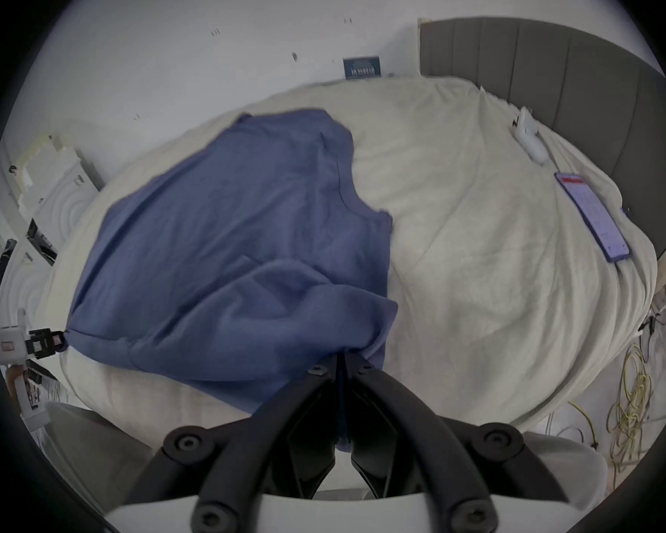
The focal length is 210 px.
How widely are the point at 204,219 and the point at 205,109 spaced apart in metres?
1.07

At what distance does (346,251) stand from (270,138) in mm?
265

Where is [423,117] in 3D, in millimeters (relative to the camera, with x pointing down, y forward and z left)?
(-266, 296, -158)

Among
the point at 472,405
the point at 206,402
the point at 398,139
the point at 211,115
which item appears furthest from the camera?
the point at 211,115

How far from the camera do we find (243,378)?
0.464 feet

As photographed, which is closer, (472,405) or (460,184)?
(472,405)

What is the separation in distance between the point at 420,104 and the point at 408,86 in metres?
0.22

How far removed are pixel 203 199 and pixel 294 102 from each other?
45.9 cm

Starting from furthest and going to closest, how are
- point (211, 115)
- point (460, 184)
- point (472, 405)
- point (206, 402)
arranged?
point (211, 115)
point (460, 184)
point (206, 402)
point (472, 405)

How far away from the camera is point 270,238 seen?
19.7 cm

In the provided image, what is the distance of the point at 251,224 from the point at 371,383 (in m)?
0.19

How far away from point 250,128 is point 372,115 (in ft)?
0.76

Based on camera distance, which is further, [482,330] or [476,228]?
[476,228]

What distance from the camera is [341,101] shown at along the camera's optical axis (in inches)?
16.12

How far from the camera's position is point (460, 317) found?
128mm

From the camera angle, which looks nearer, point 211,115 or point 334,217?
point 334,217

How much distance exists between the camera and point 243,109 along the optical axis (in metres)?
0.68

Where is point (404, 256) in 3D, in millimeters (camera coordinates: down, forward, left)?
(-7, 162, -56)

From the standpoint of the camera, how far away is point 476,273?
141mm

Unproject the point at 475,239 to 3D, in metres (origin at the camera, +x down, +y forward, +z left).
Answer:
(-0.023, 0.157, -0.122)

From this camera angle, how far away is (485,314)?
0.407 feet

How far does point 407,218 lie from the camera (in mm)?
182

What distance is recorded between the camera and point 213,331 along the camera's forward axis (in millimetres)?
153
